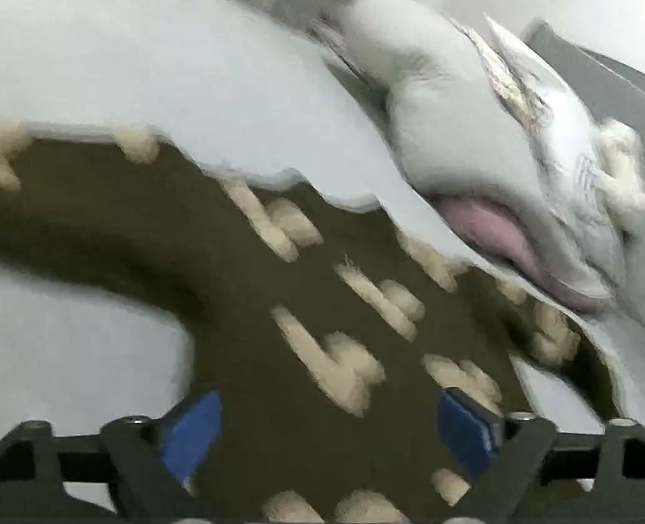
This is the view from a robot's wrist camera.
How far back from the lens is pixel 533,21? Tell me briefly. Answer: The z-distance from the camera to pixel 533,21 is 1.78 m.
How far back from the lens is pixel 147,61? Tell me briefly. Answer: The z-distance from the camera to pixel 147,61 is 0.55 m.
How far back from the lens is pixel 471,55? Tell me briefly. Answer: The z-distance from the camera to pixel 471,55 is 0.86 m.
How far back from the lens is pixel 136,235? Tell me briefly. Answer: The z-distance from the camera to pixel 136,235 is 0.28 m.
How far back from the lens is pixel 244,103? Tell me briefly. Answer: The z-distance from the camera to pixel 244,103 is 0.62 m.
